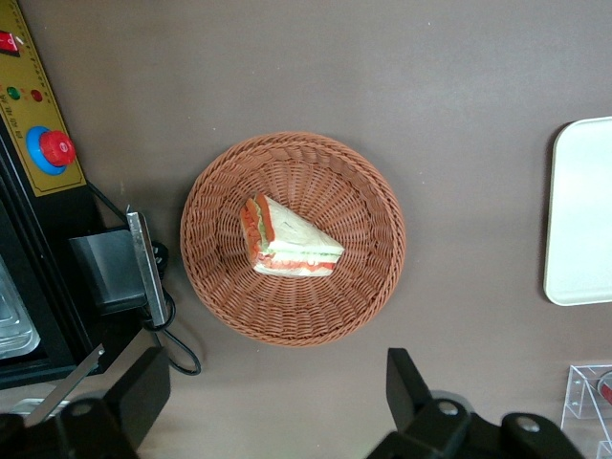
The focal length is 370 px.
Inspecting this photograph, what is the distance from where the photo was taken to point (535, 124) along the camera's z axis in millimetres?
484

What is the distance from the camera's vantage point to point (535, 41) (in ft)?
1.500

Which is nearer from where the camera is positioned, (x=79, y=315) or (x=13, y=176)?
(x=13, y=176)

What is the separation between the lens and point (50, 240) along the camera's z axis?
42.6 cm

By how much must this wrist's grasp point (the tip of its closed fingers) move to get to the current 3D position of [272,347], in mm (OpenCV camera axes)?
(-46, 127, 425)

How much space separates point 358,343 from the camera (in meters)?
0.582

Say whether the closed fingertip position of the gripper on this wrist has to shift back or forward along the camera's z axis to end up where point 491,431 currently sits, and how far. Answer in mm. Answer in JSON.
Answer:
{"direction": "back", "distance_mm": 62}

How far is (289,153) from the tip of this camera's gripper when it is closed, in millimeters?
346

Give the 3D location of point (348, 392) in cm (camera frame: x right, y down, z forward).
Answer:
(6.6, 26.0, 60.9)

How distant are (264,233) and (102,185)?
10.52 inches

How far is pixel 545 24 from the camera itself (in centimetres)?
45.2

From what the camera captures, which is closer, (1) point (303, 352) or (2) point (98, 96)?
(2) point (98, 96)

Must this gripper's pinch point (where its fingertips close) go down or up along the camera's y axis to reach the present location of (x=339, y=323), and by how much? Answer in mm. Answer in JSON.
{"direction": "down", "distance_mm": 74}

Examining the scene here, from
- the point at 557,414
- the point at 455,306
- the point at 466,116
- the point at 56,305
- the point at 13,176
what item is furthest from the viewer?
the point at 557,414

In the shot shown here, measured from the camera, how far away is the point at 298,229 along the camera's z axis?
0.453 meters

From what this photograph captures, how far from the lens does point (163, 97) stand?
0.487 meters

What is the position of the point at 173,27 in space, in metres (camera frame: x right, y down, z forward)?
(-0.170, -0.261, 0.463)

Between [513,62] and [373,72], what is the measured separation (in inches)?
6.95

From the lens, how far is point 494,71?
46.8 cm

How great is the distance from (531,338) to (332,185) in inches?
15.53

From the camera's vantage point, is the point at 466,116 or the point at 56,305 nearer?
the point at 56,305

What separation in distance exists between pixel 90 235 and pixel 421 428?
19.25 inches

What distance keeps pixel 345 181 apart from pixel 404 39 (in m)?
0.189

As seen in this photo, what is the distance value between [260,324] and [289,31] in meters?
0.393

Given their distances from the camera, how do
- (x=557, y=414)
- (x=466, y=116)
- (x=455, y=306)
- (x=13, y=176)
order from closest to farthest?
(x=13, y=176), (x=466, y=116), (x=455, y=306), (x=557, y=414)

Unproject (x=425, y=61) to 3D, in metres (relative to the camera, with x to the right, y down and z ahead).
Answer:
(0.147, -0.219, 0.466)

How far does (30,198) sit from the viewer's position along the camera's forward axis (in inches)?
15.92
